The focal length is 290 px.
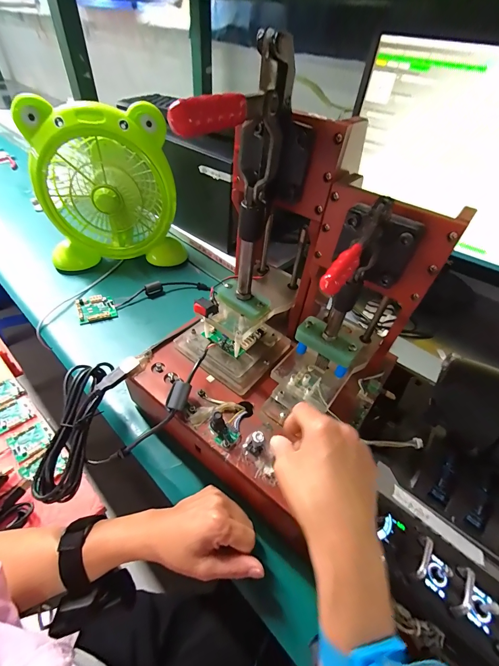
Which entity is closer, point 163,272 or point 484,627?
point 484,627

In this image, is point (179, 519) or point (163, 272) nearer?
point (179, 519)

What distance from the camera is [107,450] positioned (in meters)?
1.066

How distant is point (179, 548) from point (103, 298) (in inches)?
16.34

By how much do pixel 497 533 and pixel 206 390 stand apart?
0.298 metres

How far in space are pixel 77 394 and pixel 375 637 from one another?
33.5 cm

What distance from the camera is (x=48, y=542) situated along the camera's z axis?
285mm

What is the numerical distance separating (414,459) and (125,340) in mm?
452

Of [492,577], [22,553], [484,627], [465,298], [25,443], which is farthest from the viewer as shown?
[465,298]

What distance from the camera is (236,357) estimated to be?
1.106ft

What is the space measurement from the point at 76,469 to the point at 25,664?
0.134m

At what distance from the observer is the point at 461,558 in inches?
9.64

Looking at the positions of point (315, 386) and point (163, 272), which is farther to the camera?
point (163, 272)

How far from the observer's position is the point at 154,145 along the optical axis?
1.660 ft

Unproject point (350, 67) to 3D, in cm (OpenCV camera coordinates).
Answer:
(23.7, -62.5, 69.4)

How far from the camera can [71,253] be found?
0.563 m

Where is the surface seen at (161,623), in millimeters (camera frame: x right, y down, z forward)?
(-121, 402, 407)

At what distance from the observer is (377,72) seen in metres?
0.464

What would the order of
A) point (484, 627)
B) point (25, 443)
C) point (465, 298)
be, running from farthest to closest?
point (465, 298) > point (25, 443) > point (484, 627)

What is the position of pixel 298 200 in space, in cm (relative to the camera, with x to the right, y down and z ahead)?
(4.5, -12.2, 27.1)

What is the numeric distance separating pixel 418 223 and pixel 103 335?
47.5cm

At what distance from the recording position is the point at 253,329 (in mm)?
324

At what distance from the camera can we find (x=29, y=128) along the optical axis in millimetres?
466
